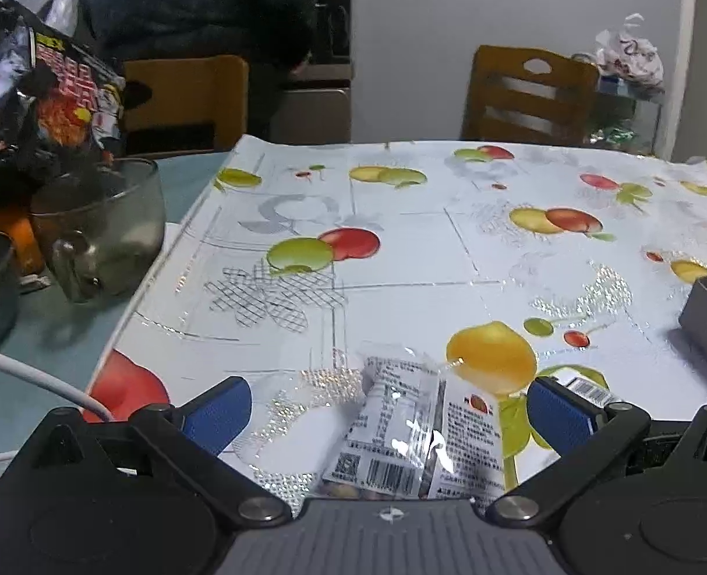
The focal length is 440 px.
### Compared with point (262, 234), is point (632, 50) closer to the camera? Return a boolean.
False

### Is point (162, 38) less than 40 cm from the camera? Return a boolean.
False

### Would you say point (400, 212) or point (523, 427) is farther from the camera?
Point (400, 212)

### Estimate depth: point (188, 17).
Approximately 59.7 cm

### In this picture, how far from the camera is point (417, 485)?
Approximately 15.1 cm

### Please determine how far apart point (262, 234) and point (162, 38) are.
Approximately 51.6 cm

